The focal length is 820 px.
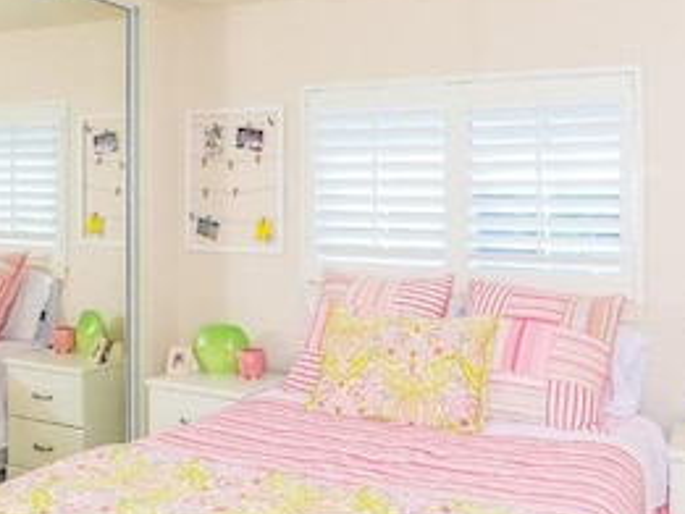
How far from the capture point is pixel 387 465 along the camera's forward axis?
2.32 m

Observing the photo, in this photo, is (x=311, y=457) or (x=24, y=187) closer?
(x=311, y=457)

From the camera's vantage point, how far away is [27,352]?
327 centimetres

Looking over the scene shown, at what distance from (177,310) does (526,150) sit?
73.6 inches

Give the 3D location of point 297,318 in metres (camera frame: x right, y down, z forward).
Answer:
(-0.20, 0.27, 3.81)

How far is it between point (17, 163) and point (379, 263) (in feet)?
5.00

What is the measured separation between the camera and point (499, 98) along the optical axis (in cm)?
328

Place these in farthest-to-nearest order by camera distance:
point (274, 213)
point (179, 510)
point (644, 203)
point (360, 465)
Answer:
point (274, 213) → point (644, 203) → point (360, 465) → point (179, 510)

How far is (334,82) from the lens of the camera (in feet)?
11.9

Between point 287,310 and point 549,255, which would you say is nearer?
point 549,255

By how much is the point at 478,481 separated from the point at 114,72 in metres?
2.49

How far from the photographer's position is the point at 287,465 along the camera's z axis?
2.32m

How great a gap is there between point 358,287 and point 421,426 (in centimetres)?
81

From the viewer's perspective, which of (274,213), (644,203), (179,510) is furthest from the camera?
(274,213)

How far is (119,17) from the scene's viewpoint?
12.1 ft

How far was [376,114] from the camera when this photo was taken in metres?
3.54

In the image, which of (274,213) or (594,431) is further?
(274,213)

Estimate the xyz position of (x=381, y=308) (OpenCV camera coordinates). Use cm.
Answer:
(16, 19, 320)

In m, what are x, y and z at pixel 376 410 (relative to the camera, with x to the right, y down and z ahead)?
(0.12, 0.50, 2.74)

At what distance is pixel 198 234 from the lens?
4016mm

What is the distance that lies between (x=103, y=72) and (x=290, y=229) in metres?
1.09

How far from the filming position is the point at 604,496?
212 centimetres

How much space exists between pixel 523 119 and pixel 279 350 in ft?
5.10
